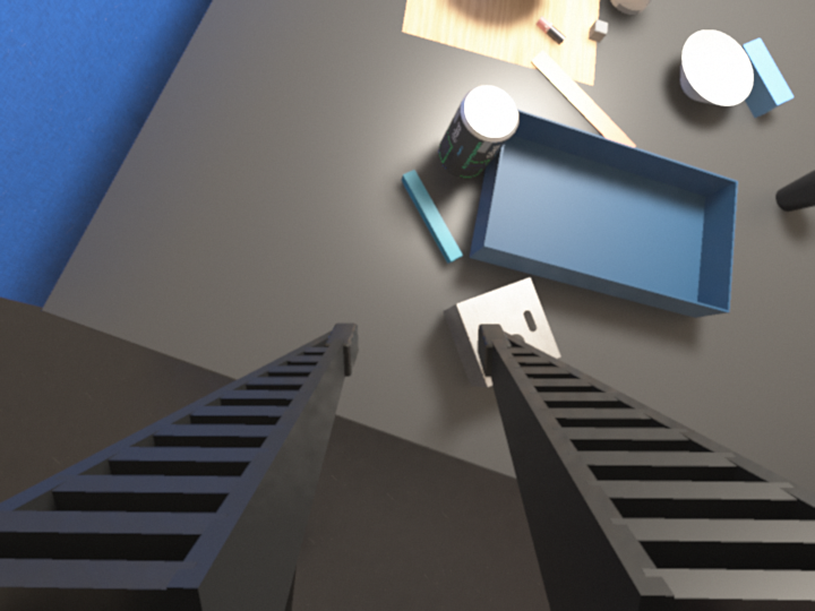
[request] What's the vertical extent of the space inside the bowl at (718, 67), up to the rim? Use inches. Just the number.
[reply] 1.6
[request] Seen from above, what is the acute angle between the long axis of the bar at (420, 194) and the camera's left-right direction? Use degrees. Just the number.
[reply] 61
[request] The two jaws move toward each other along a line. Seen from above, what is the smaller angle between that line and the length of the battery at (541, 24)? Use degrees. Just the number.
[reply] 38
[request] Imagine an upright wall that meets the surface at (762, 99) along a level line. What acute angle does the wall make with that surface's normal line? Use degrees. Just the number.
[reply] 90
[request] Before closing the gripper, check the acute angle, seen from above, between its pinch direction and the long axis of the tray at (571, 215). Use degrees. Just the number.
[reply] 12
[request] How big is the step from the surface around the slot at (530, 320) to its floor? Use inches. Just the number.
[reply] 0.9
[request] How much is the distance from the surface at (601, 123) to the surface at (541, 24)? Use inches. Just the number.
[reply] 7.1
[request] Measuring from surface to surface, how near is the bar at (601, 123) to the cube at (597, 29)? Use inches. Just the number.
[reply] 3.2
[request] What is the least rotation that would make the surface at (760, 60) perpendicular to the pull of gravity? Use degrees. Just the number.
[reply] 1
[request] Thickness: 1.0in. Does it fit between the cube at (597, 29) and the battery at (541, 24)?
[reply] Yes
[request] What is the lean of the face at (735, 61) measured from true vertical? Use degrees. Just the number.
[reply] 38
